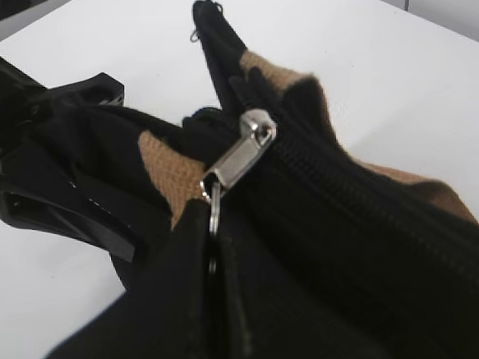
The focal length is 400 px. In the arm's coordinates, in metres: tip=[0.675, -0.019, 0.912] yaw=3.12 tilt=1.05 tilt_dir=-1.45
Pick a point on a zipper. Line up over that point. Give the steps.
Zipper: pixel (241, 158)
Going straight down, the gripper lands at: (278, 339)
Offset right in the image ≈ 0.013 m (measured in the arm's xy plane; from this camera angle, the point appears left of the landing spot)
Offset up in the image ≈ 0.009 m
Image right, in the arm's axes = (cos(yaw), sin(yaw)) = (cos(3.12), sin(3.12)) = (-1.000, 0.022)
Image up, in the arm's axes = (-sin(yaw), cos(yaw)) = (-0.022, -1.000)
Move = offset right × image right + offset up × image up = 0.013 × (-1.000, 0.022) + 0.009 × (-0.022, -1.000) = (-0.013, -0.009) m
Goal = tip + move = (0.675, -0.019) + (-0.013, -0.009) = (0.662, -0.028) m
Distance to move = √((-0.013)² + (-0.009)²) = 0.016 m
Already lined up (within 0.02 m)? 0.016 < 0.02, so yes
